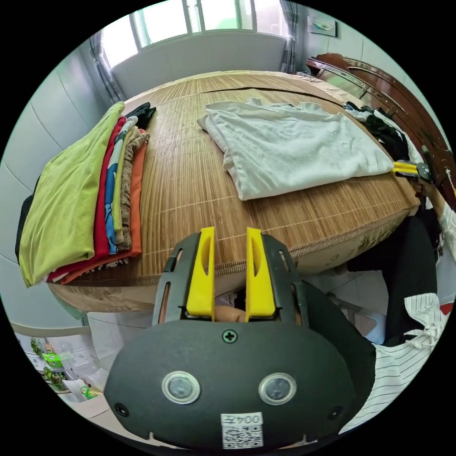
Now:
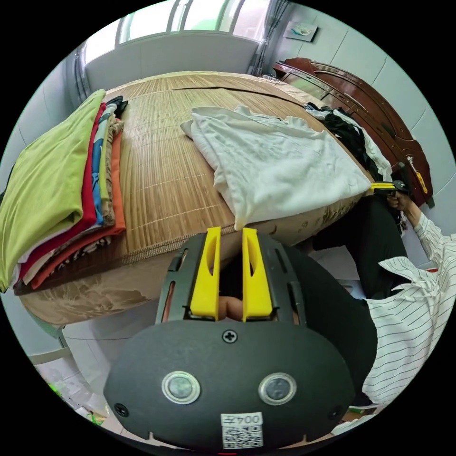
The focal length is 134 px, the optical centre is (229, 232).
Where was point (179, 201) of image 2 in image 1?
[192, 230]
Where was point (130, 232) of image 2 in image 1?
[145, 256]
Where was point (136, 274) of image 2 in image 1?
[150, 293]
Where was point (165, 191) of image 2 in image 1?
[179, 217]
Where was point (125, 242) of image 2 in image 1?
[140, 265]
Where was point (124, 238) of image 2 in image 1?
[139, 261]
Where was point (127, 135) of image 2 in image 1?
[152, 146]
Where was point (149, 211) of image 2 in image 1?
[163, 238]
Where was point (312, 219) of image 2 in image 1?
[345, 252]
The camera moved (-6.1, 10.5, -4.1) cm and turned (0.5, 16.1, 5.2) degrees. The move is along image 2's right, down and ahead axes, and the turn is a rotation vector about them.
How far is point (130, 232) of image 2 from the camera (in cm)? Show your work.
In image 1: (145, 256)
Lens distortion: too large to triangulate
Estimated depth ≈ 31.9 cm
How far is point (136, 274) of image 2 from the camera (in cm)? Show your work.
In image 1: (150, 293)
Lens distortion: too large to triangulate
Estimated depth ≈ 32.3 cm
